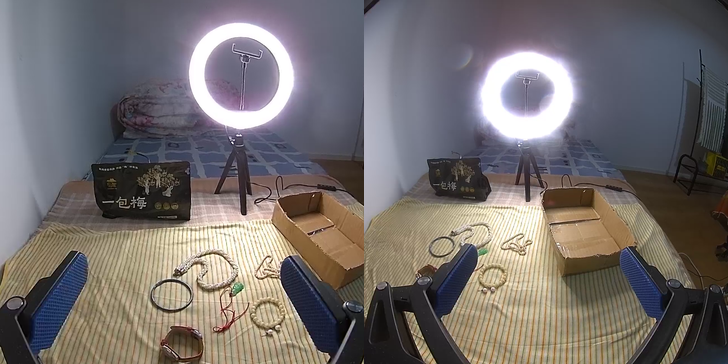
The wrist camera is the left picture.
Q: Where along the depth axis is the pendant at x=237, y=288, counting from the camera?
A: 364 mm
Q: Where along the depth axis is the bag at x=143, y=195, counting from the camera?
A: 548 mm
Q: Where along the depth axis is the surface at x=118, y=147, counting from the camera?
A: 1206 mm
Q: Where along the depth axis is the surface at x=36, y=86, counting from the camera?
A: 505 mm
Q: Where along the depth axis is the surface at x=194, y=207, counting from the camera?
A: 619 mm
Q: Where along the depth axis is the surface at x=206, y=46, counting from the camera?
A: 440 mm
